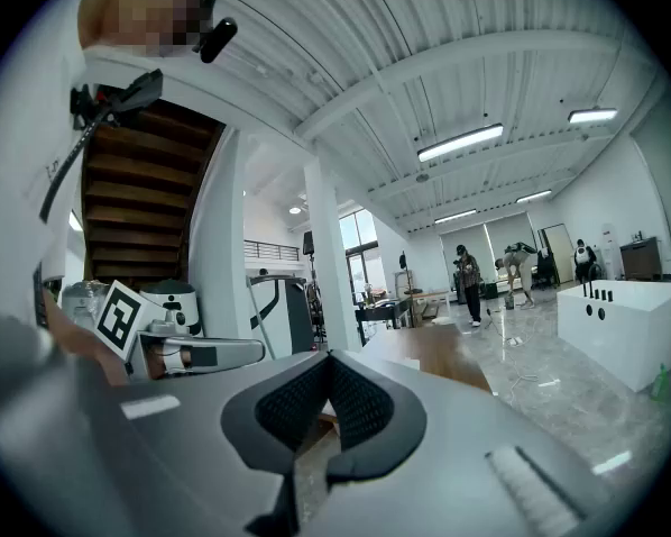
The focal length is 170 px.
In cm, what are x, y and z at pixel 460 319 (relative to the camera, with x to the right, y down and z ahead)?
(283.7, 115.0, 328.5)

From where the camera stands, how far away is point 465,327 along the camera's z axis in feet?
9.001

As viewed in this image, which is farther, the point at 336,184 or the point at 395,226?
the point at 395,226

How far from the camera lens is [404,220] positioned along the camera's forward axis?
14.937 feet

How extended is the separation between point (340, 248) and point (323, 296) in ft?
1.652

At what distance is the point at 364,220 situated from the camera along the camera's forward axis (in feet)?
21.156

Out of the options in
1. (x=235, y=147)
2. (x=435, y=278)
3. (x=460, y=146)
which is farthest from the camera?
(x=435, y=278)

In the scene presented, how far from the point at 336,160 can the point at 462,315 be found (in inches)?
169.54

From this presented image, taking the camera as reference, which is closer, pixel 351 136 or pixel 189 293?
pixel 189 293

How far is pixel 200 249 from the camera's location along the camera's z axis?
63.47 inches

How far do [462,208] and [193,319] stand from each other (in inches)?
222.04

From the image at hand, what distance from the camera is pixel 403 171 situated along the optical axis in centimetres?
257.8

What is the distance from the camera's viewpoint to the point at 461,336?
816mm

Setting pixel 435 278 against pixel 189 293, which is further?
pixel 435 278

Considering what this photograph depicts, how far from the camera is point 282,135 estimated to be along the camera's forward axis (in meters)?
1.373

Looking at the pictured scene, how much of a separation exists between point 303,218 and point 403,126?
655.6 centimetres

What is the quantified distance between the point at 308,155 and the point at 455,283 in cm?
543.0

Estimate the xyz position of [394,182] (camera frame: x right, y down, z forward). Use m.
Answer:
(1.083, -1.565, 2.830)

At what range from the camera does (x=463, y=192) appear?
10.866 feet

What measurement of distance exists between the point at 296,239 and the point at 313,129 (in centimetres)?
715.3

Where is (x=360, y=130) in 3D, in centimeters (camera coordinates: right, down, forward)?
(32.6, -170.4, 176.0)

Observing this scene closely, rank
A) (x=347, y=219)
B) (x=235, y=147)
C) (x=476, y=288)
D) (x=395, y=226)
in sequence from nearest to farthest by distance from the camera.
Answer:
(x=235, y=147) < (x=476, y=288) < (x=395, y=226) < (x=347, y=219)

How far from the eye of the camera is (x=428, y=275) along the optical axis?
205.18 inches
